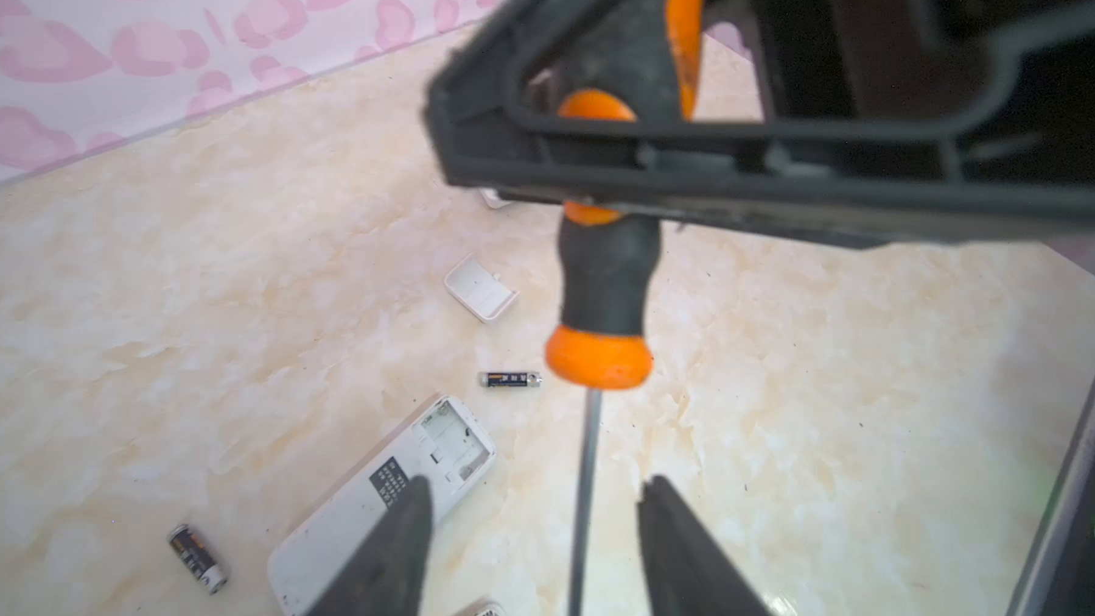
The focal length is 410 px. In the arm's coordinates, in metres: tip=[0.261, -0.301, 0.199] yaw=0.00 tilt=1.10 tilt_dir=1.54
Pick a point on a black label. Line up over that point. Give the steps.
Black label: at (389, 480)
Spot straight below the gripper: (507, 553)
Offset right in the image ≈ -0.073 m
Offset up in the image ≈ 0.034 m
Image right, in the arm's axes = (cos(yaw), sin(yaw)) = (cos(0.00), sin(0.00)) = (1.000, 0.000)
Image up, in the arm's axes = (-sin(yaw), cos(yaw)) = (0.000, 1.000)
Move = offset right × image right + offset up × image up = -0.073 × (1.000, 0.000) + 0.034 × (0.000, 1.000) = (-0.073, 0.034) m
Goal = tip + move = (0.261, -0.301) + (-0.073, 0.034) = (0.188, -0.267) m
Length of the move = √((-0.073)² + 0.034²) = 0.081 m
Lined up already (within 0.02 m)? 0.081 ≥ 0.02, so no
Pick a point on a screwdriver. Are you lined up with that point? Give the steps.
Screwdriver: at (601, 320)
Spot straight below the gripper: (507, 553)
Offset right in the image ≈ 0.009 m
Offset up in the image ≈ 0.019 m
Image right, in the arm's axes = (cos(yaw), sin(yaw)) = (cos(0.00), sin(0.00)) = (1.000, 0.000)
Image up, in the arm's axes = (-sin(yaw), cos(yaw)) = (0.000, 1.000)
Move = offset right × image right + offset up × image up = 0.009 × (1.000, 0.000) + 0.019 × (0.000, 1.000) = (0.009, 0.019) m
Goal = tip + move = (0.261, -0.301) + (0.009, 0.019) = (0.270, -0.282) m
Length of the move = √(0.009² + 0.019²) = 0.021 m
Lined up (within 0.02 m)? 0.021 ≥ 0.02, so no
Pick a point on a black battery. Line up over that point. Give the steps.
Black battery: at (187, 543)
Spot straight below the gripper: (507, 553)
Offset right in the image ≈ -0.183 m
Offset up in the image ≈ 0.004 m
Image right, in the arm's axes = (cos(yaw), sin(yaw)) = (cos(0.00), sin(0.00)) = (1.000, 0.000)
Image up, in the arm's axes = (-sin(yaw), cos(yaw)) = (0.000, 1.000)
Move = offset right × image right + offset up × image up = -0.183 × (1.000, 0.000) + 0.004 × (0.000, 1.000) = (-0.183, 0.004) m
Goal = tip + move = (0.261, -0.301) + (-0.183, 0.004) = (0.078, -0.297) m
Length of the move = √((-0.183)² + 0.004²) = 0.183 m
Lined up already (within 0.02 m)? 0.183 ≥ 0.02, so no
